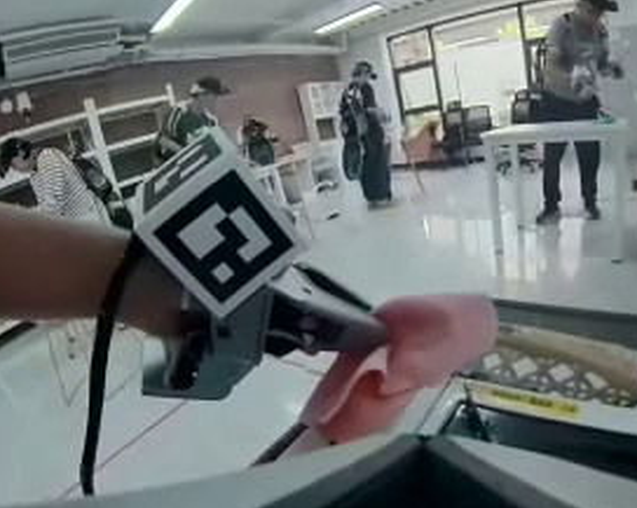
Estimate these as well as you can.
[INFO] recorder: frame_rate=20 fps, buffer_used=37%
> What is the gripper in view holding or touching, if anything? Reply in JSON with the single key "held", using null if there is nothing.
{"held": "pink cloth"}
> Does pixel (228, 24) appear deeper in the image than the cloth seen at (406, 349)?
yes
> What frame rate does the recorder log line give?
20 fps
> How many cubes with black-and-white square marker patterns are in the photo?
One
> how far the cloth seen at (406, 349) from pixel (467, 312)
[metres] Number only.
0.06
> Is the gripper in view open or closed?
Closed
